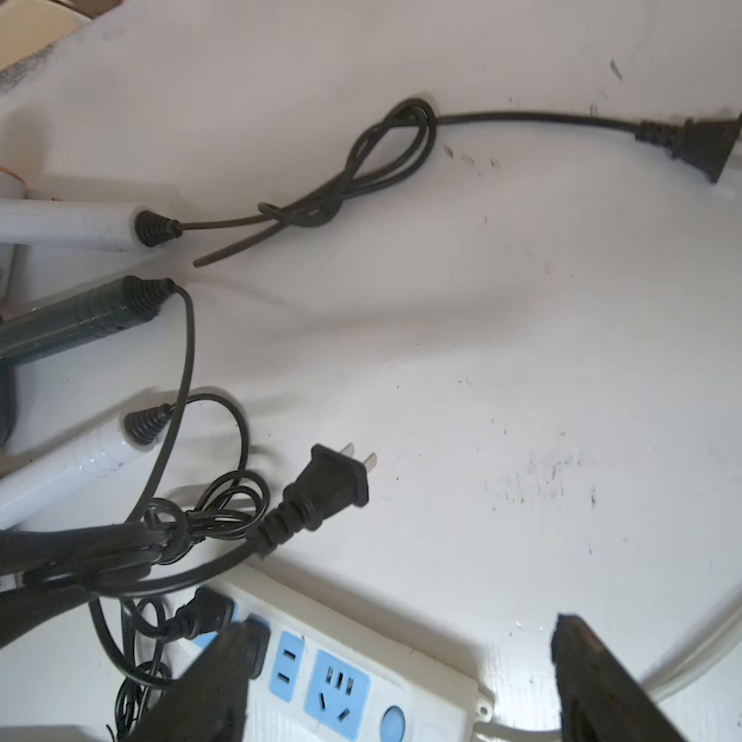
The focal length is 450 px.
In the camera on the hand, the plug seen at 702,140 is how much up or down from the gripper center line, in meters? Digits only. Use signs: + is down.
-0.093
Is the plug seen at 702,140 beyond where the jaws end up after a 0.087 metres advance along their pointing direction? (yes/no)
Yes
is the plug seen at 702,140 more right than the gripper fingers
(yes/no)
Yes
